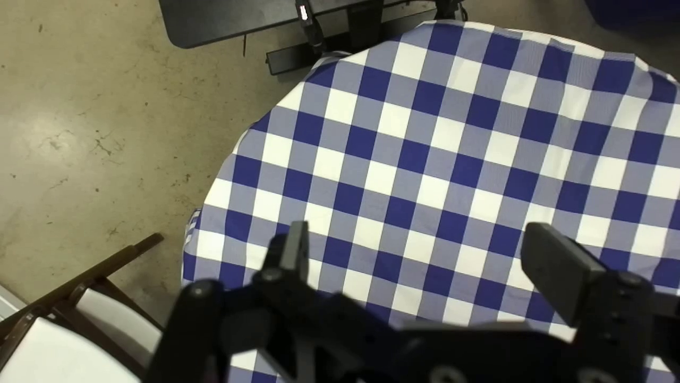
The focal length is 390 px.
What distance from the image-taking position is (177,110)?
4.734 ft

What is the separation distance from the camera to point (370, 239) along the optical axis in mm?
609

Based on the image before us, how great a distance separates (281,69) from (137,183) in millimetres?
735

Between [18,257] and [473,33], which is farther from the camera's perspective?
[18,257]

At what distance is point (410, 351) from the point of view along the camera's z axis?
0.258 ft

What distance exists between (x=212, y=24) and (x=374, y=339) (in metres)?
0.682

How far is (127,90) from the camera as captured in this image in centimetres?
144.8

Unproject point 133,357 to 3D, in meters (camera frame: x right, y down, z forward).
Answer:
(-0.555, 0.439, 1.040)

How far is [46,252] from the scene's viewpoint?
158.7cm

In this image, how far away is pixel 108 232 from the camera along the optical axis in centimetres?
155.1

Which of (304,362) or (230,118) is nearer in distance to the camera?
(304,362)

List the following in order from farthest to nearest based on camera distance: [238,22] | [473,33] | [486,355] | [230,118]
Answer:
[230,118], [238,22], [473,33], [486,355]

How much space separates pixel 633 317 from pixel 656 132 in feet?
1.996

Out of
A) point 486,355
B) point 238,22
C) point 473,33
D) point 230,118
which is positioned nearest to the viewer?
point 486,355

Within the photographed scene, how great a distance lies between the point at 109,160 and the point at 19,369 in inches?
31.96

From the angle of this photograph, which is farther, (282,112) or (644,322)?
(282,112)

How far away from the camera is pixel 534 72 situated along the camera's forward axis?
21.93 inches

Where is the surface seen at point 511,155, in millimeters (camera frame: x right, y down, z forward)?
(251, -55, 573)

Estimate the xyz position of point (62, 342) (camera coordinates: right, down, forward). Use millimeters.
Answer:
(-635, 342, 890)

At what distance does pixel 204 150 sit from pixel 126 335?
0.684m

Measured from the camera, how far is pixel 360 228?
0.608m

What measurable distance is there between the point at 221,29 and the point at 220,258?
1.248 ft

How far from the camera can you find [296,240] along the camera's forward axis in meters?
0.138
